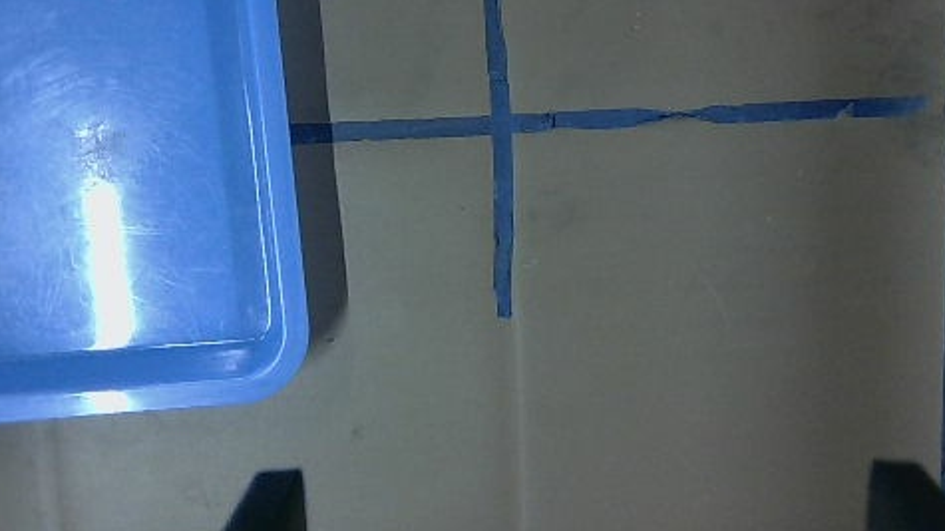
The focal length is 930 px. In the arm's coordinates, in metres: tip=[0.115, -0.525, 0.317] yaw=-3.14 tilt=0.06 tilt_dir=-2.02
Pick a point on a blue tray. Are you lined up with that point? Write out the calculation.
Blue tray: at (86, 241)
Where the gripper would land: (522, 232)
Offset right in the image ~ -0.222 m
Offset up in the image ~ 0.000 m
Image right, in the arm's axes = (cos(yaw), sin(yaw)) = (cos(-3.14), sin(-3.14)) = (-1.000, -0.002)
Image up, in the arm's axes = (-sin(yaw), cos(yaw)) = (0.002, -1.000)
Move = offset right * image right + offset up * image up = -0.222 * (-1.000, -0.002) + 0.000 * (0.002, -1.000) = (0.222, 0.000) m
New position = tip + move = (0.115, -0.525) + (0.222, 0.000) = (0.337, -0.525) m
Length of the move = sqrt(0.222**2 + 0.000**2) = 0.222 m
Lined up (within 0.02 m)? 0.222 >= 0.02, so no
